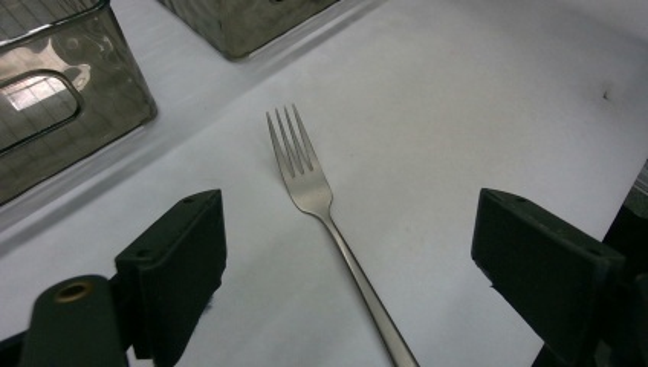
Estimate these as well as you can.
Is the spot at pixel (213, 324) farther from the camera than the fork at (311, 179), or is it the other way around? the fork at (311, 179)
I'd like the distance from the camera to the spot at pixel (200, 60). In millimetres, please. 229 mm
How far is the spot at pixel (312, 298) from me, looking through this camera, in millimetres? 167 mm
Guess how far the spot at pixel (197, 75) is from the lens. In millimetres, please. 223 mm
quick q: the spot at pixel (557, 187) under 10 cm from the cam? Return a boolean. false
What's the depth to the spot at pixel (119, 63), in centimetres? 16.0 cm
